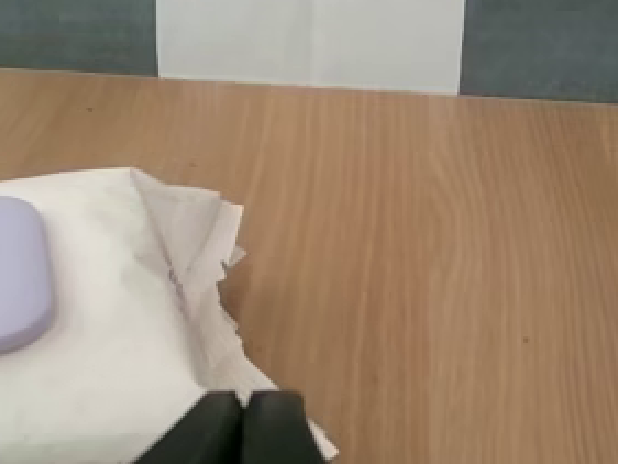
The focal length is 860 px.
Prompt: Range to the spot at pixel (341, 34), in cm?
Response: Approx. 42.4 cm.

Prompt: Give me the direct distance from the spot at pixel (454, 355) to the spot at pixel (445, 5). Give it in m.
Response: Approx. 0.198 m.

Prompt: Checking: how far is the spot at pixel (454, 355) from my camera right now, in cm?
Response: Approx. 28.8 cm.

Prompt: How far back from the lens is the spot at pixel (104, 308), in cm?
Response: Approx. 20.8 cm.

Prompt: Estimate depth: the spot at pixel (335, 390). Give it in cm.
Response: Approx. 27.6 cm.

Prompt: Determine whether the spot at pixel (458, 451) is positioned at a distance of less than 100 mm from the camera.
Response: Nope.

